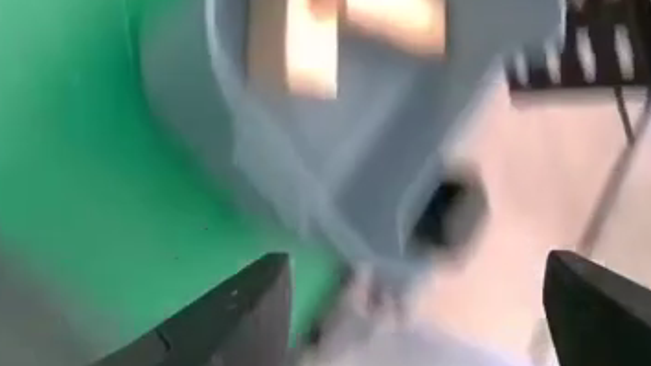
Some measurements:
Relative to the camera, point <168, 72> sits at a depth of 21.2 centimetres.
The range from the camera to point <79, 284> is 22.1 centimetres.
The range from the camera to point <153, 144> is 24.1 centimetres.
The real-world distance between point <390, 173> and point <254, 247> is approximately 7.5 centimetres.
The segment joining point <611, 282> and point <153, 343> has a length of 6.6 centimetres.
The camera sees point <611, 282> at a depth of 8.7 centimetres.
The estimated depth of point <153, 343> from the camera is 7.2 centimetres.
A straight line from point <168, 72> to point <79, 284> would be 8.3 centimetres long.
